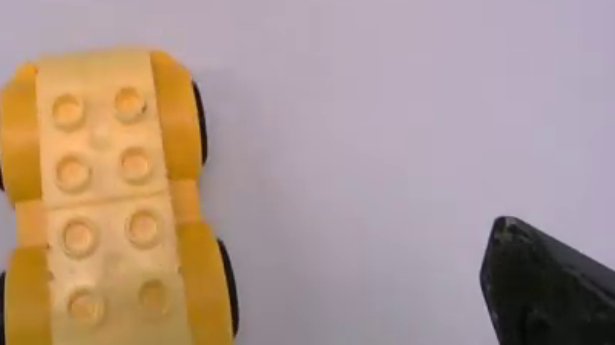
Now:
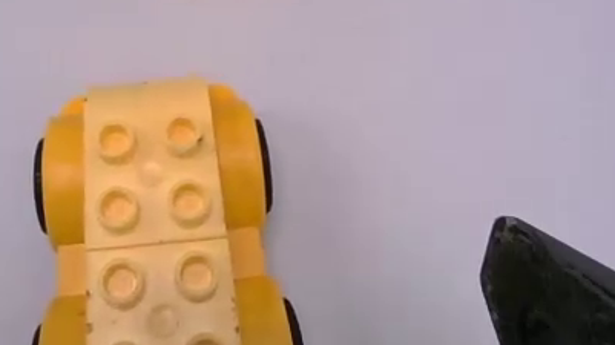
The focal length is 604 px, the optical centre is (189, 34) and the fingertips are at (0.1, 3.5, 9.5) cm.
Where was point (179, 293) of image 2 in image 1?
[129, 242]
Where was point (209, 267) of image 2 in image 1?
[154, 219]
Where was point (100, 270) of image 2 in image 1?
[58, 226]
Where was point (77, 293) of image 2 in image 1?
[36, 244]
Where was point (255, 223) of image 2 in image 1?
[192, 175]
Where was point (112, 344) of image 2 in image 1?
[72, 289]
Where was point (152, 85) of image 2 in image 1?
[97, 56]
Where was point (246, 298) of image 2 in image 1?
[185, 242]
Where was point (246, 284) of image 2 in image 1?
[185, 230]
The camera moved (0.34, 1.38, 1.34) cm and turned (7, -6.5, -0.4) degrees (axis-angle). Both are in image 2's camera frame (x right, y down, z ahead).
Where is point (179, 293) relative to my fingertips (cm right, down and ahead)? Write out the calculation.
In image 1: (129, 242)
Lens distortion: small
With the camera's turn undone = (129, 242) rotated by (-7, 6.5, 0.4) degrees = (195, 327)
Shift in y = 327 − 293 = 34 px
Pixels from centre = 327 − 34 = 293 px
Depth = (focal length × move down − pixels from centre × move ahead) / shift = (604 × 1.38 − 293 × 1.34) / 34 = (833.52 − 392.62) / 34 = 440.9 / 34 = 13.0 cm
Right of the camera = (x − centre x) × depth / focal length = (179 − 189) × 13.0 / 604 = -0.2 cm
Down from the camera = (y − centre y) × depth / focal length = (293 − 34) × 13.0 / 604 = 5.6 cm
Offset = (right, down, depth) − fingertips = (-0.2, 5.6, 13.0) − (0.1, 3.5, 9.5) = (-0.3, 2.1, 3.5) cm
Between the fingers? no
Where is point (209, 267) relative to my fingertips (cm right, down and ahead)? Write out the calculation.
In image 1: (154, 219)
Lens distortion: small
With the camera's turn undone = (154, 219) rotated by (-7, 6.5, 0.4) degrees = (221, 303)
Shift in y = 303 − 267 = 36 px
Pixels from centre = 303 − 34 = 269 px
Depth = (focal length × move down − pixels from centre × move ahead) / shift = (604 × 1.38 − 269 × 1.34) / 36 = (833.52 − 360.46) / 36 = 473.06 / 36 = 13.1 cm
Right of the camera = (x − centre x) × depth / focal length = (209 − 189) × 13.1 / 604 = 0.4 cm
Down from the camera = (y − centre y) × depth / focal length = (267 − 34) × 13.1 / 604 = 5.1 cm
Offset = (right, down, depth) − fingertips = (0.4, 5.1, 13.1) − (0.1, 3.5, 9.5) = (0.3, 1.6, 3.6) cm
Between the fingers? no
